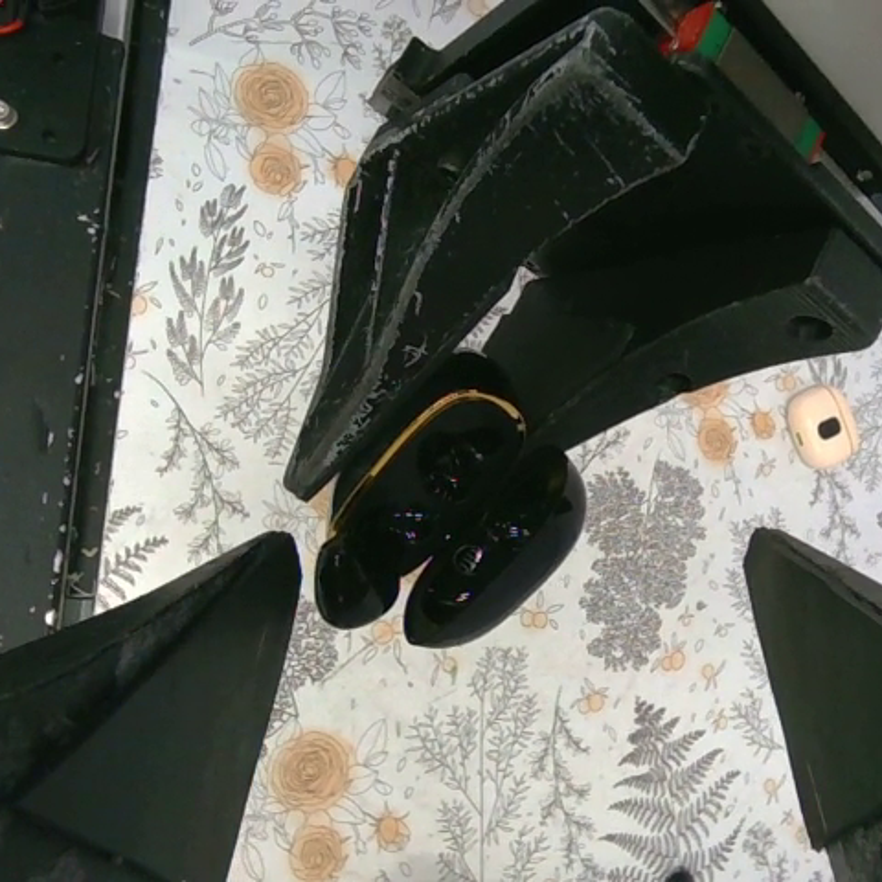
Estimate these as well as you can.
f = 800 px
In this wrist-cam shot, is the floral cloth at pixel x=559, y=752 on the left or the right side of the fingers? Reply in plain English.
Answer:
Right.
From the fingertips, how far forward (along the gripper axis) is the floral cloth? Reply in plain English.
Answer:
Around 7.8 cm forward.
